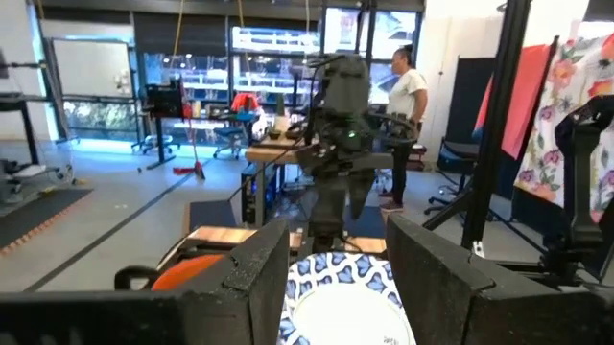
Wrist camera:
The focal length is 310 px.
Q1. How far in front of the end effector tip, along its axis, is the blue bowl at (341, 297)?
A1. 23.5 centimetres along the approach axis.

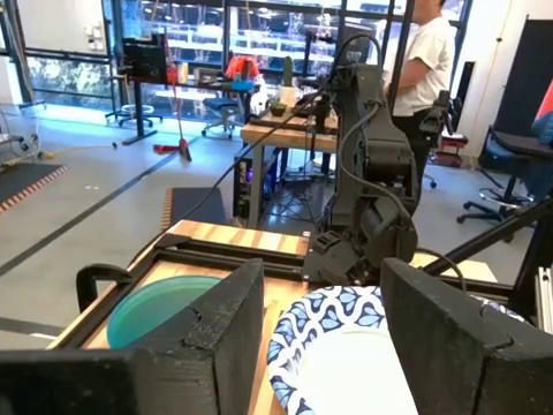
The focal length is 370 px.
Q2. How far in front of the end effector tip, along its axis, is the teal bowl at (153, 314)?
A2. 18.6 centimetres along the approach axis.

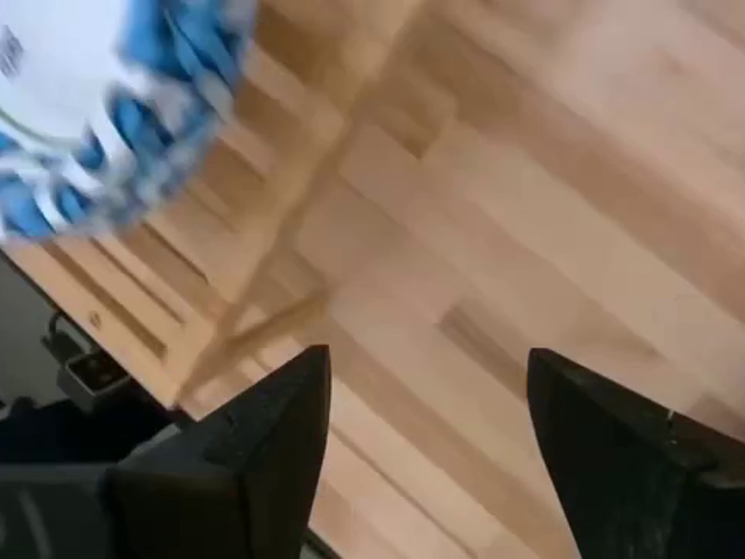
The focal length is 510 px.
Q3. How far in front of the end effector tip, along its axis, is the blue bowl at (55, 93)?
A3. 12.7 centimetres along the approach axis.

